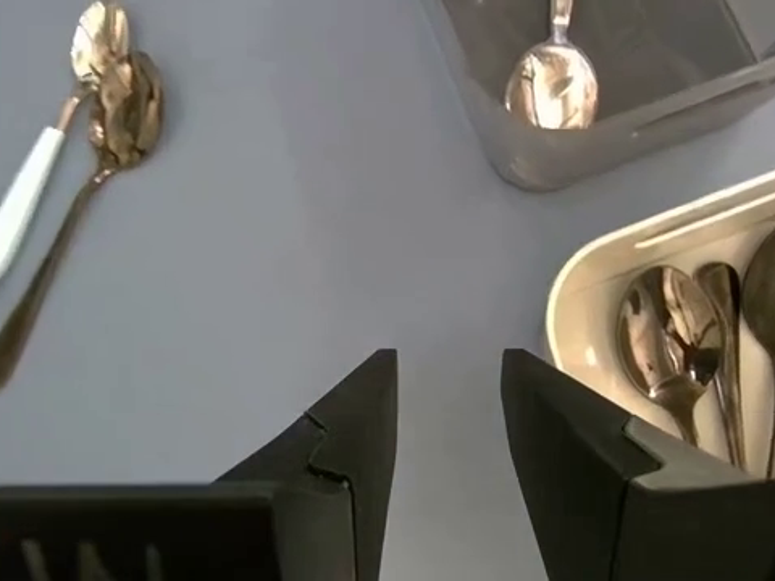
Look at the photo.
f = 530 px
1. Which way, left or right, should a helper shove the glossy dark spoon at pixel 126,123, as seen by the camera, so the gap between it and the gripper shrinks?
Right.
2. Would the NumPy slice img[:, img.shape[1] // 2:] include the glossy dark spoon at pixel 126,123?
No.
